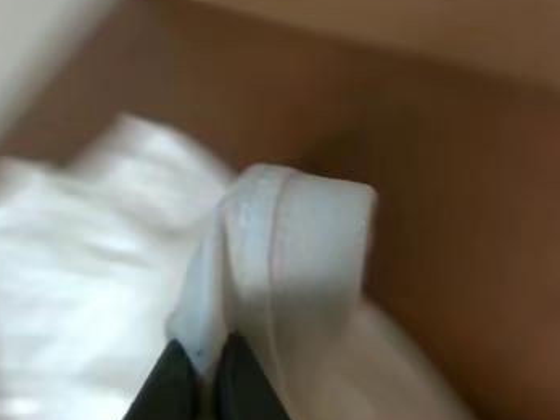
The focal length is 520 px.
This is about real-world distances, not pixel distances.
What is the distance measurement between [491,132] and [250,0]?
200mm

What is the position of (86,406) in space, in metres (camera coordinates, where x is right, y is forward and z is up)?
(-0.121, 0.316, -0.122)

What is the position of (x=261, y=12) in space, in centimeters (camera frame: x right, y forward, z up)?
(-1.4, 39.1, 15.0)

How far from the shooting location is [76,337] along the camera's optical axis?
0.343 metres

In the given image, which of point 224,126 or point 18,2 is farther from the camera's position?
point 18,2

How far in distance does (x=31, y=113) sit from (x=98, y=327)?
0.835 feet

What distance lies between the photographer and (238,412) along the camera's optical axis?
0.068 m

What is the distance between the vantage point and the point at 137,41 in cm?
45.6

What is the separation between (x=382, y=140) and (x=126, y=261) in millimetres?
186

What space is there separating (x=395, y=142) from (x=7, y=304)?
307 mm

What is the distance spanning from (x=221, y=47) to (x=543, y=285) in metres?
0.276

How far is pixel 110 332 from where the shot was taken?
1.095ft

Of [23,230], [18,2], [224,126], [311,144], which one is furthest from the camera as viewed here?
[18,2]

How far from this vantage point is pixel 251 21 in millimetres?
404

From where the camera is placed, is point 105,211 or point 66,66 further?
point 66,66

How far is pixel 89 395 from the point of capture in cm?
31.9

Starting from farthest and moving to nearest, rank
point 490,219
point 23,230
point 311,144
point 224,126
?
point 23,230 > point 224,126 > point 311,144 > point 490,219

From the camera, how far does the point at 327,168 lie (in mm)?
321

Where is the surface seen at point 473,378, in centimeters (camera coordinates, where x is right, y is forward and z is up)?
(8.4, 24.7, -7.4)

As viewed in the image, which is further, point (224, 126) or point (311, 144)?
point (224, 126)

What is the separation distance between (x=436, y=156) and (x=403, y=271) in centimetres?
6.7

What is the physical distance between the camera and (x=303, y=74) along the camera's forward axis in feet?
1.179

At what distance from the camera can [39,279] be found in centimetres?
38.0
